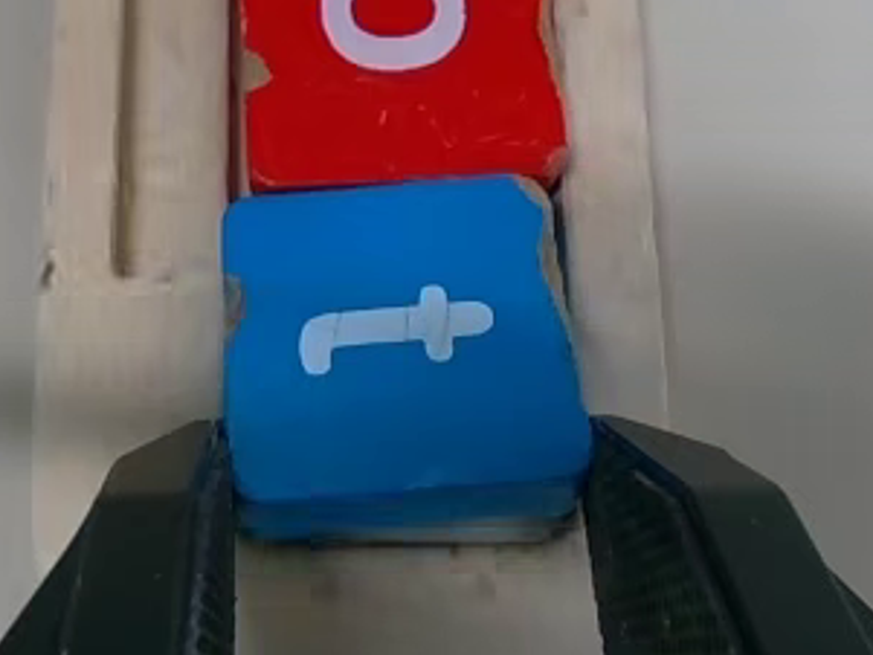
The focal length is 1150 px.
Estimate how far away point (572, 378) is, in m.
0.092
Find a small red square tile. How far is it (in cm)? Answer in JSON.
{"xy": [398, 65], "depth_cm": 10.9}
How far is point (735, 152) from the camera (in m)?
0.118
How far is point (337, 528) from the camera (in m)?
0.093
